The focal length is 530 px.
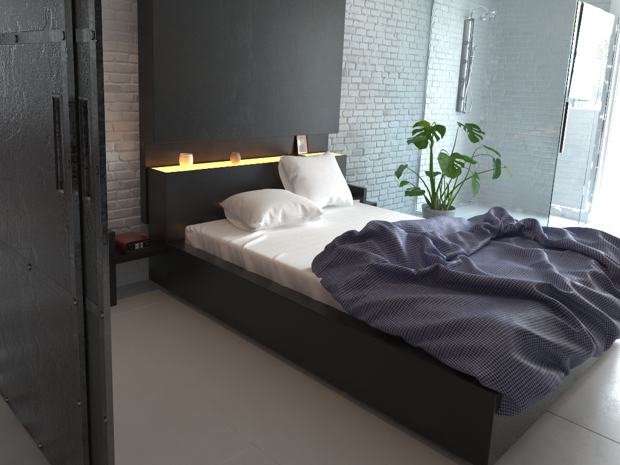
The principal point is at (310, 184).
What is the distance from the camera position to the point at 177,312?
310 centimetres

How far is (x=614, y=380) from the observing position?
2.58 meters

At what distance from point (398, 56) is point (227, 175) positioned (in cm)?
242

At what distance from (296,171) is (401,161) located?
200 cm

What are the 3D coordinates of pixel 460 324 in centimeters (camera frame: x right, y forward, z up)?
(56, 199, -52)

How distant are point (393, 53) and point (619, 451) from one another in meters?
3.79

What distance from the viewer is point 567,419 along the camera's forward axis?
2.25 meters

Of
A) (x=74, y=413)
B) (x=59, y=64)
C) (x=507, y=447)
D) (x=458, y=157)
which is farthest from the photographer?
(x=458, y=157)

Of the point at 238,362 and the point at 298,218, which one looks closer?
the point at 238,362

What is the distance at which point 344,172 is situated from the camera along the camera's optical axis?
14.4ft

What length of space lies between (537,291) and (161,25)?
246cm

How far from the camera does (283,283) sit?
268 cm

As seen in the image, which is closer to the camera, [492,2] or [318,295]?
[318,295]

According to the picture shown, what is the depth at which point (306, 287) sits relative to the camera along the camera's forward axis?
258 centimetres

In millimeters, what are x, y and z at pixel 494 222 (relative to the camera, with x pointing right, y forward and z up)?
(1045, 3033, -214)

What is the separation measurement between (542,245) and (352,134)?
90.7 inches

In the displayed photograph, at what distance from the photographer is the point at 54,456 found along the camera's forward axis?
1818 millimetres

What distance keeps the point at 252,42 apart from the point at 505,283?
2.33m

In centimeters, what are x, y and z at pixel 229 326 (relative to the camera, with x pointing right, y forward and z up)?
(-44, 296, -78)

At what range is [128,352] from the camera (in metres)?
2.63

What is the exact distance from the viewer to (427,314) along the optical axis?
83.2 inches

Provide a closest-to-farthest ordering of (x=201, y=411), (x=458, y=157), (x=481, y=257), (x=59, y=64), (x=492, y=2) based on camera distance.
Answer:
(x=59, y=64) < (x=201, y=411) < (x=481, y=257) < (x=458, y=157) < (x=492, y=2)

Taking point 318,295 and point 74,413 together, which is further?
point 318,295
